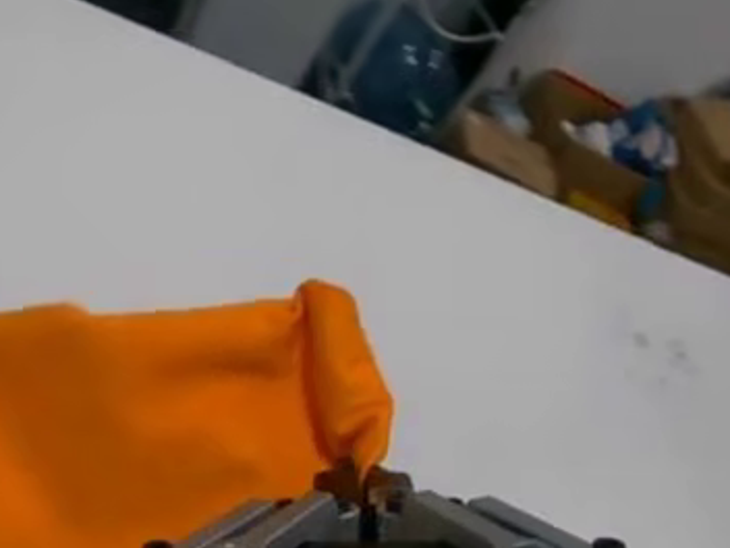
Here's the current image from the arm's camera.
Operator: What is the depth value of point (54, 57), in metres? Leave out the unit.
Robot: 0.43
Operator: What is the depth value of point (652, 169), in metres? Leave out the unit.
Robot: 2.16
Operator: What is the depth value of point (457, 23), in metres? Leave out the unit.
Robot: 1.95
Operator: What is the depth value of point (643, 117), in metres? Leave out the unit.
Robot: 2.20
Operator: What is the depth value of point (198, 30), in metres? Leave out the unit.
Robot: 1.59
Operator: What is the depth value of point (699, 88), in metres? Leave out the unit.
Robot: 2.38
